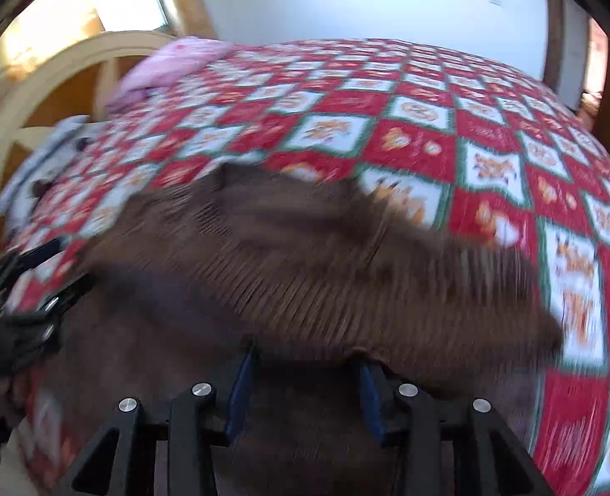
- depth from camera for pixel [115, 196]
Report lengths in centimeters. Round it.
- 30 centimeters
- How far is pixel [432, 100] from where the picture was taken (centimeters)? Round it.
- 33 centimeters
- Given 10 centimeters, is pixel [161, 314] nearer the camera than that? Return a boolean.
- false
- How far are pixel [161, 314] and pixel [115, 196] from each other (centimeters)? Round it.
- 27 centimeters
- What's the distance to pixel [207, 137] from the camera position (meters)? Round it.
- 0.34 meters
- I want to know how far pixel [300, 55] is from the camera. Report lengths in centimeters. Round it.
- 61 centimeters
